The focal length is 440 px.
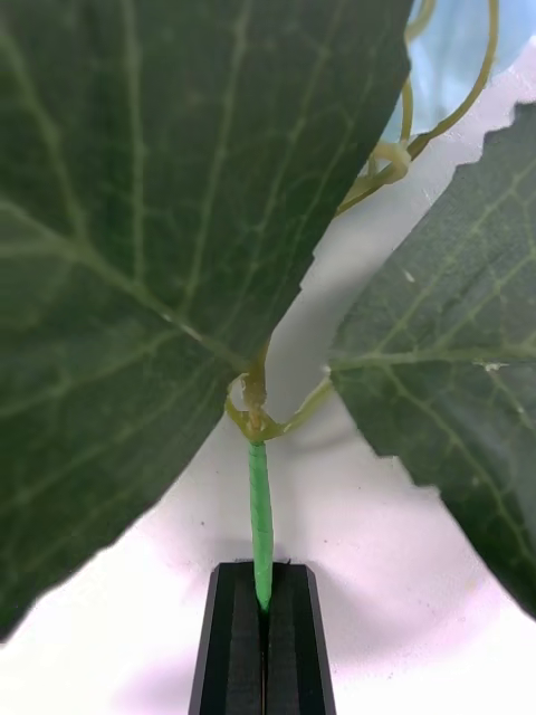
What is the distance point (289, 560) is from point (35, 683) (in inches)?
2.75

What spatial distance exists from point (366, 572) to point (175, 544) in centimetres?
4.7

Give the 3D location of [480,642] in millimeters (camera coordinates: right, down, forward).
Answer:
(53, 70, 107)

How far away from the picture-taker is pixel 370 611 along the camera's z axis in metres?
0.106

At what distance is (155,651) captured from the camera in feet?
0.347

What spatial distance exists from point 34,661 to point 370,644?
0.270 ft

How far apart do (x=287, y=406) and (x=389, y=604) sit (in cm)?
5.5

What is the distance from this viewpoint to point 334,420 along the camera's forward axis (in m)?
0.104

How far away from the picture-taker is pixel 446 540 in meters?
0.106

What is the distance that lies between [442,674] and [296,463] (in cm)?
6.5

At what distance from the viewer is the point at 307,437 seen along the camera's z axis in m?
0.104

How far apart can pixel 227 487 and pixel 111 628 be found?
0.045 meters

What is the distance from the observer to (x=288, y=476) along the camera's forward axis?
104 millimetres

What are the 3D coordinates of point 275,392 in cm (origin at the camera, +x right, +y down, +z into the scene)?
(0.2, 0.8, 10.3)

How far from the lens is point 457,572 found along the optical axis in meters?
0.107

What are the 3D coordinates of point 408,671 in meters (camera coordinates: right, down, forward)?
(0.035, 0.078, 0.107)

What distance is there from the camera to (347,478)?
0.105m

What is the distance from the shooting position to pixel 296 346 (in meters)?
0.102
